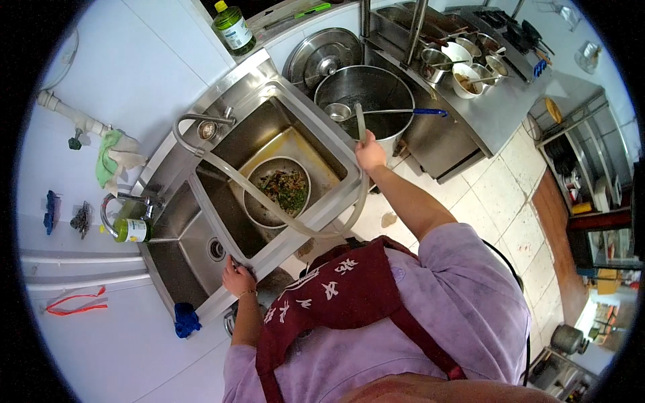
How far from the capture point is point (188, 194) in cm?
76.6

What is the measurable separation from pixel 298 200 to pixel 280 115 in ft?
1.182

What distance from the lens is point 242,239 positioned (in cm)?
85.4

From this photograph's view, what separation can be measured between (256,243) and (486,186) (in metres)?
1.750

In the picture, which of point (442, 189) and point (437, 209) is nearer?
point (437, 209)

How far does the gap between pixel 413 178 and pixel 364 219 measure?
486 millimetres

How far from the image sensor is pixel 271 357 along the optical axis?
20.5cm

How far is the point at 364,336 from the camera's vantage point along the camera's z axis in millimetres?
195

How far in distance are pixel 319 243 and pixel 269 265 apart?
0.878 meters

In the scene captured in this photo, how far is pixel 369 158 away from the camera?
19.94 inches

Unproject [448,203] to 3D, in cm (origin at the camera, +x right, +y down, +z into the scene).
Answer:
(86.1, -4.8, 139.3)

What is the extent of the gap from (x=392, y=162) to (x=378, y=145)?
101.3 cm

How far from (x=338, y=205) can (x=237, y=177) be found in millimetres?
284

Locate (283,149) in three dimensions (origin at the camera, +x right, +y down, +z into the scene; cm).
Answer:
(-22.1, -26.7, 86.0)

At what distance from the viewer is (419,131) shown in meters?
1.056

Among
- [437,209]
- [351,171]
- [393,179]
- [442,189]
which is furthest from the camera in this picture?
[442,189]

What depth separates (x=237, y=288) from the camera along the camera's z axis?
21.25 inches

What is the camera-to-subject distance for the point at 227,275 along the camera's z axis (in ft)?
1.760

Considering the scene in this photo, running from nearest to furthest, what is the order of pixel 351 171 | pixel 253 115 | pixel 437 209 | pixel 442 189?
pixel 437 209 → pixel 351 171 → pixel 253 115 → pixel 442 189

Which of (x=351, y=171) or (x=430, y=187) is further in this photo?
(x=430, y=187)

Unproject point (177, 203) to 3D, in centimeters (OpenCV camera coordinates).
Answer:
(-72.4, -3.0, 76.1)

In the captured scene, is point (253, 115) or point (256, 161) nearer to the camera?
point (253, 115)

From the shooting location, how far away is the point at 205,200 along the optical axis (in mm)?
603
